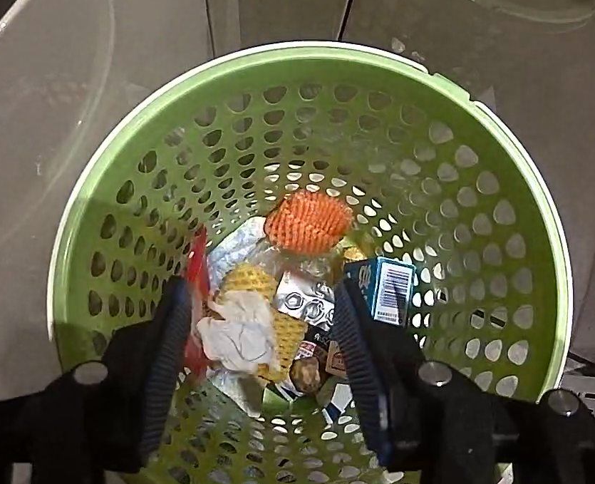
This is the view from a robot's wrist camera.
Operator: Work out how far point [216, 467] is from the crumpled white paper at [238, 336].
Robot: about 15.3 centimetres
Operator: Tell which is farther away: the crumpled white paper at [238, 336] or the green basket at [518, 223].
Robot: the crumpled white paper
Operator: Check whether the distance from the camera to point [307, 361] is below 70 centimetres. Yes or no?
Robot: yes
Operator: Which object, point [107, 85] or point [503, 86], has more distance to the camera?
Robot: point [503, 86]
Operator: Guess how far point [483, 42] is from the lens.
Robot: about 22.5 centimetres
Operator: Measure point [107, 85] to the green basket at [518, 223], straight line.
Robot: about 23.2 centimetres
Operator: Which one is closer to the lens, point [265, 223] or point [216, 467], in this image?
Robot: point [216, 467]
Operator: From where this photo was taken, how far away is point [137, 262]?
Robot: about 27.5 centimetres
